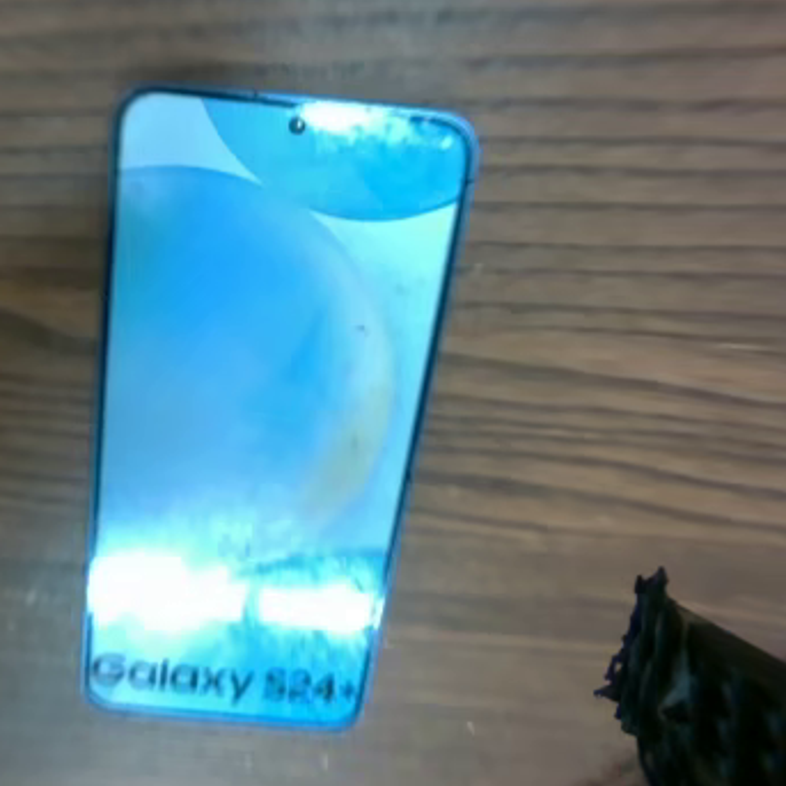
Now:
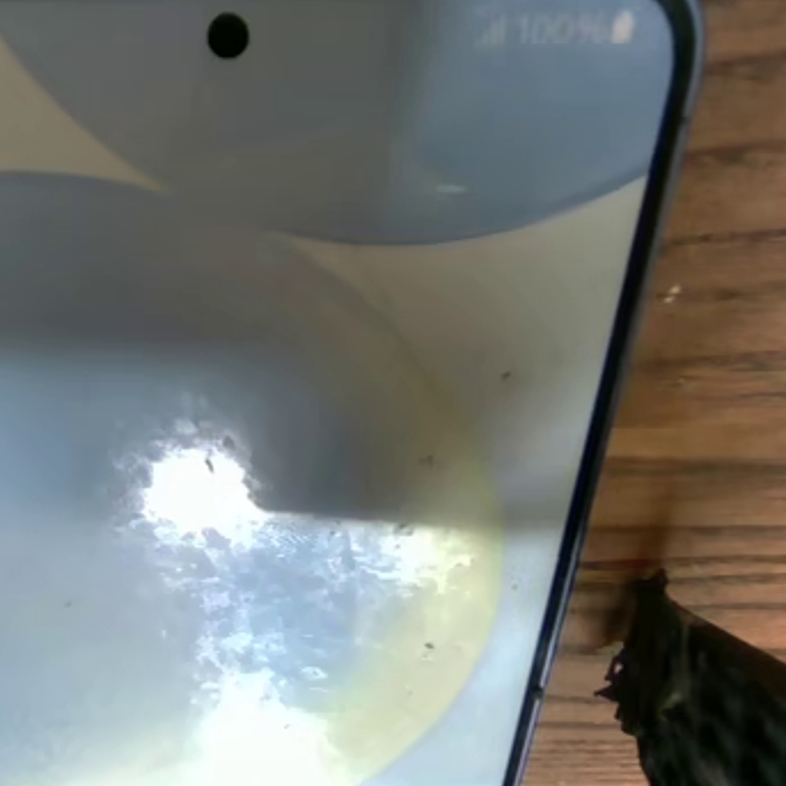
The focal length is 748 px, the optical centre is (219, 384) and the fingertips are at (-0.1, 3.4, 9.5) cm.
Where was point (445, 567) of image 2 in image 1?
[366, 390]
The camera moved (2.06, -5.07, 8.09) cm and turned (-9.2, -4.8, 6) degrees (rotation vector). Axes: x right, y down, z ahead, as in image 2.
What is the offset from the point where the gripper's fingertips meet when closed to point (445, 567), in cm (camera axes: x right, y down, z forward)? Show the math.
In image 1: (366, 390)
Lens distortion: small
Corrected for the turn = (366, 390) rotated by (9.2, 4.8, -6) degrees = (428, 249)
Shift in y = 249 - 567 = -318 px
Pixels from centre = 249 - 384 = -135 px
Depth = (focal length * move down - pixels from centre * move ahead) / shift = (748 * (-5.07) - (-135) * 8.09) / (-318) = (-3792.36 - (-1092.15)) / (-318) = -2700.21 / (-318) = 8.5 cm
Right of the camera = (x - centre x) * depth / focal length = (445 - 219) * 8.5 / 748 = 2.6 cm
Down from the camera = (y - centre y) * depth / focal length = (567 - 384) * 8.5 / 748 = 2.1 cm
From the fingertips = (right, down, depth) - fingertips = (2.6, 2.1, 8.5) - (-0.1, 3.4, 9.5) = (2.7, -1.3, -1.0) cm
Between the fingers? maybe
